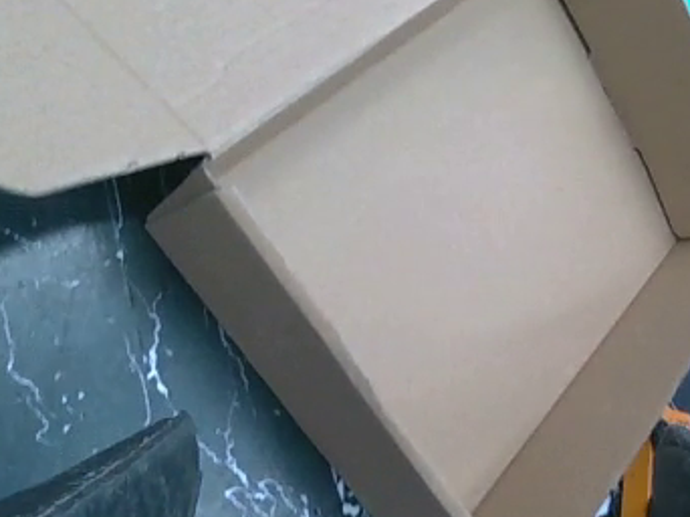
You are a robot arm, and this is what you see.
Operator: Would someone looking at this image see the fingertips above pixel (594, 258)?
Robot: no
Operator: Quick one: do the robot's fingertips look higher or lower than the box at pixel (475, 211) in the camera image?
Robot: lower
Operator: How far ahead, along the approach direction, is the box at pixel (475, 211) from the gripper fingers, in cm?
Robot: 19.7
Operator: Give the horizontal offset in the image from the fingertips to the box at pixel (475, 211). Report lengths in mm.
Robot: right by 20
